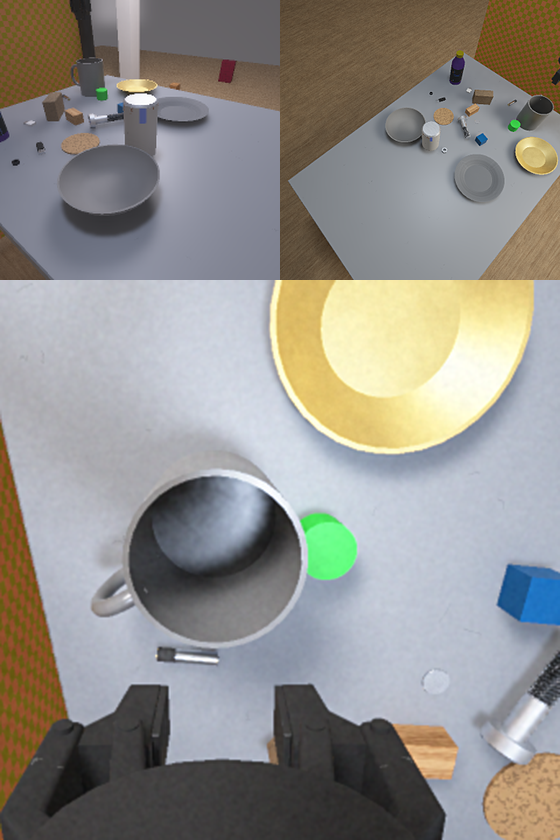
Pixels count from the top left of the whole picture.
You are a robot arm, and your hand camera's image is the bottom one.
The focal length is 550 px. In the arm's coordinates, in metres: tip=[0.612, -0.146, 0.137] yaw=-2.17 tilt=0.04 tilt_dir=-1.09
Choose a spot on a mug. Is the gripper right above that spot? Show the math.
Mug: at (210, 554)
Spot straight below the gripper: (214, 528)
Error right in the picture ≈ -0.003 m
Error up in the picture ≈ -0.018 m
Picture right, in the arm's axes = (cos(yaw), sin(yaw)) = (cos(-2.17), sin(-2.17)) = (-0.564, -0.826)
Picture up, in the arm's axes = (-sin(yaw), cos(yaw)) = (0.826, -0.564)
Move = error right × picture right + error up × picture up = -0.003 × (-0.564, -0.826) + (-0.018) × (0.826, -0.564) = (-0.013, 0.013) m
New position = tip + move = (0.612, -0.146) + (-0.013, 0.013) = (0.599, -0.133) m
Distance to move = √((-0.013)² + 0.013²) = 0.018 m
Lined up (within 0.02 m)? 0.018 < 0.02, so yes
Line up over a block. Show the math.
Block: at (536, 595)
Spot straight below the gripper: (214, 528)
Error right in the picture ≈ 0.213 m
Error up in the picture ≈ -0.040 m
Picture right, in the arm's axes = (cos(yaw), sin(yaw)) = (cos(-2.17), sin(-2.17)) = (-0.564, -0.826)
Picture up, in the arm's axes = (-sin(yaw), cos(yaw)) = (0.826, -0.564)
Move = error right × picture right + error up × picture up = 0.213 × (-0.564, -0.826) + (-0.040) × (0.826, -0.564) = (-0.153, -0.153) m
New position = tip + move = (0.612, -0.146) + (-0.153, -0.153) = (0.459, -0.299) m
Distance to move = √((-0.153)² + (-0.153)²) = 0.216 m
Lined up before the move (within 0.02 m)? 0.216 ≥ 0.02, so no
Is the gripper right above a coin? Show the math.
Coin: at (436, 681)
Spot straight below the gripper: (214, 528)
Error right in the picture ≈ 0.166 m
Error up in the picture ≈ -0.119 m
Picture right, in the arm's axes = (cos(yaw), sin(yaw)) = (cos(-2.17), sin(-2.17)) = (-0.564, -0.826)
Picture up, in the arm's axes = (-sin(yaw), cos(yaw)) = (0.826, -0.564)
Move = error right × picture right + error up × picture up = 0.166 × (-0.564, -0.826) + (-0.119) × (0.826, -0.564) = (-0.192, -0.070) m
New position = tip + move = (0.612, -0.146) + (-0.192, -0.070) = (0.420, -0.216) m
Distance to move = √((-0.192)² + (-0.070)²) = 0.204 m
Lined up (within 0.02 m)? 0.204 ≥ 0.02, so no
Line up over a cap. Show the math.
Cap: at (328, 546)
Spot straight below the gripper: (214, 528)
Error right in the picture ≈ 0.072 m
Error up in the picture ≈ -0.005 m
Picture right, in the arm's axes = (cos(yaw), sin(yaw)) = (cos(-2.17), sin(-2.17)) = (-0.564, -0.826)
Picture up, in the arm's axes = (-sin(yaw), cos(yaw)) = (0.826, -0.564)
Move = error right × picture right + error up × picture up = 0.072 × (-0.564, -0.826) + (-0.005) × (0.826, -0.564) = (-0.045, -0.057) m
New position = tip + move = (0.612, -0.146) + (-0.045, -0.057) = (0.567, -0.203) m
Distance to move = √((-0.045)² + (-0.057)²) = 0.073 m
Lined up before the move (within 0.02 m)? 0.073 ≥ 0.02, so no
